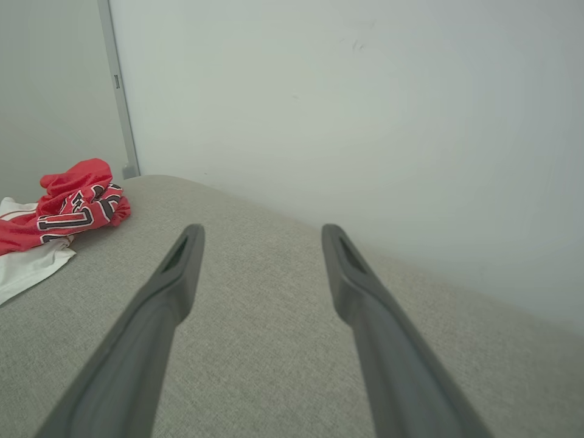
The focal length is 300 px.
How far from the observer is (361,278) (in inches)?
3.33

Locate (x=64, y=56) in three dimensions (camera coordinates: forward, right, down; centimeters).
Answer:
(69.6, -58.9, -42.4)

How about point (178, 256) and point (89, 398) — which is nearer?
point (89, 398)

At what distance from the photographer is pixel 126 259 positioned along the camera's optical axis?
34.3cm

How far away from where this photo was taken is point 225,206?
500mm

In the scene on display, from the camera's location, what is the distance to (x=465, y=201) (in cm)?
48.5

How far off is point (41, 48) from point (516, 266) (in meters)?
1.088

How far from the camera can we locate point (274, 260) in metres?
0.374

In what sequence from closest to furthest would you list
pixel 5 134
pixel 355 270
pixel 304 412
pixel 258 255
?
1. pixel 355 270
2. pixel 304 412
3. pixel 258 255
4. pixel 5 134

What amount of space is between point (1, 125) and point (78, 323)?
2.297 feet

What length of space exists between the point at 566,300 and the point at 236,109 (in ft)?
2.202

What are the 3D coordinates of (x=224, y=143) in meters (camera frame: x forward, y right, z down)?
(0.718, -0.167, -0.187)

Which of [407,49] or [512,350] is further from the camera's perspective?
[407,49]

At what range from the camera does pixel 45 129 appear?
28.12 inches

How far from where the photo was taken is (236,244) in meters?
0.394

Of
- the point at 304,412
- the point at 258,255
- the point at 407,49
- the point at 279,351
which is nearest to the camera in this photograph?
the point at 304,412

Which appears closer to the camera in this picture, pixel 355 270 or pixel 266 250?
pixel 355 270

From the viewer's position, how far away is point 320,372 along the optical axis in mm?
248

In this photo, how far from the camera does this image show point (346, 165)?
56.6 centimetres

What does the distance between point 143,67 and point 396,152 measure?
709 mm

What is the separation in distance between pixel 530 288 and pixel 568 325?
7.6cm

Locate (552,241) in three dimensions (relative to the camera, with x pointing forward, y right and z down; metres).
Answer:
(0.444, 0.365, 0.032)

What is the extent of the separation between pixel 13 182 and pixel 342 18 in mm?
864
